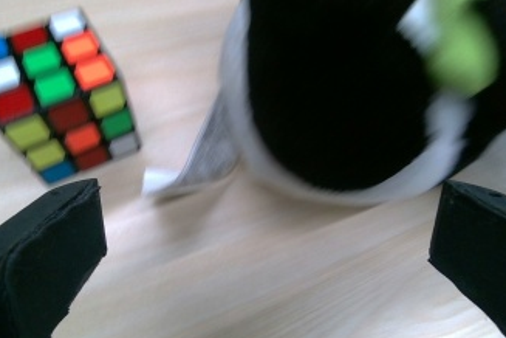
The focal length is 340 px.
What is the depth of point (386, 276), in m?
0.174
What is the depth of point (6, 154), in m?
0.195
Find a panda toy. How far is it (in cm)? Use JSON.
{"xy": [386, 110], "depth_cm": 11.2}
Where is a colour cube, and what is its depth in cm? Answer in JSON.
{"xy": [48, 76], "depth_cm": 15.1}
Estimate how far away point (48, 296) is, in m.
0.064
